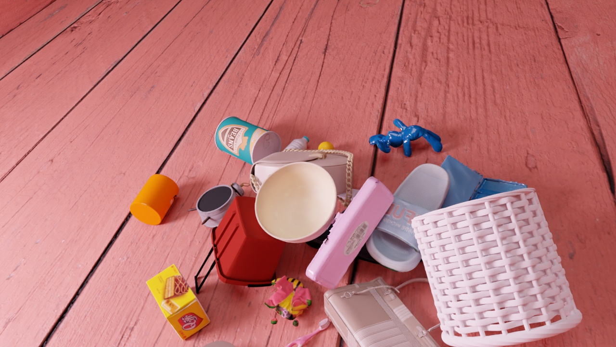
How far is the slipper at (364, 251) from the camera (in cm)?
86.2
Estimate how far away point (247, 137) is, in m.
1.077
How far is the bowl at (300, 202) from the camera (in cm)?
79.8
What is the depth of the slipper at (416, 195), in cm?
79.8
